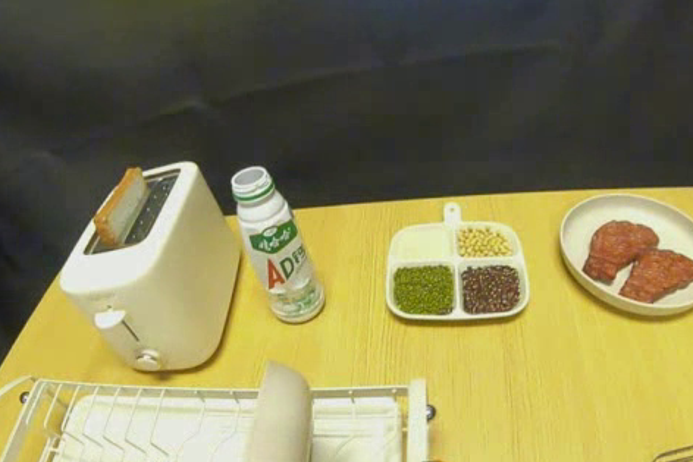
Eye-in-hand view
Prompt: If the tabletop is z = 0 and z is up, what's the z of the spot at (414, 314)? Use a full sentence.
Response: Relative to the tabletop, the height of the spot at (414, 314) is 1.6 cm.

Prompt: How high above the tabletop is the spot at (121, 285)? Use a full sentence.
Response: Measured up from the tabletop, the spot at (121, 285) is at 15.6 cm.

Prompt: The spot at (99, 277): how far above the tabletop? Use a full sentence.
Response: The spot at (99, 277) is 16.4 cm above the tabletop.

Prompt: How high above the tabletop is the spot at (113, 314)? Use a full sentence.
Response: Relative to the tabletop, the height of the spot at (113, 314) is 12.6 cm.

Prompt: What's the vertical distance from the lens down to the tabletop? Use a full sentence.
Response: The lens's height over the tabletop is 40.4 cm.

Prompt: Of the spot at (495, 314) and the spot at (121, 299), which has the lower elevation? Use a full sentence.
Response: Of the spot at (495, 314) and the spot at (121, 299), the spot at (495, 314) is lower.

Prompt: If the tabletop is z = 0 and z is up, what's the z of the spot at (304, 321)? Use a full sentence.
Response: The spot at (304, 321) is 0.0 cm above the tabletop.

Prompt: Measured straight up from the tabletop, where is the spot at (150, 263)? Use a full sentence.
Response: Relative to the tabletop, the height of the spot at (150, 263) is 16.1 cm.

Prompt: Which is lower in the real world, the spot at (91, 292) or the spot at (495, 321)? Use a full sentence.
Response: The one that's lower is the spot at (495, 321).

